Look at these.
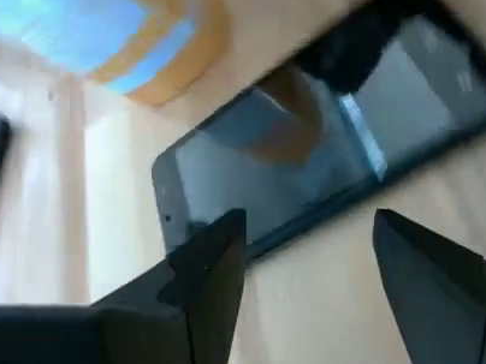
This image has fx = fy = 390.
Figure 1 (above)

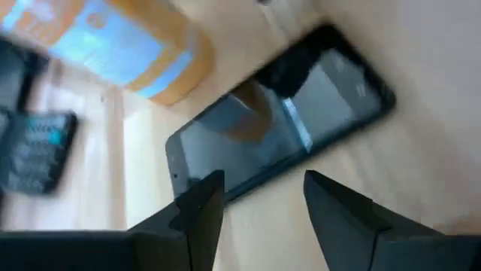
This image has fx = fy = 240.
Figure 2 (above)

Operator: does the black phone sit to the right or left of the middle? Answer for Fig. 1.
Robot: right
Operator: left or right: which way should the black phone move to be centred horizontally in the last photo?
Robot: left
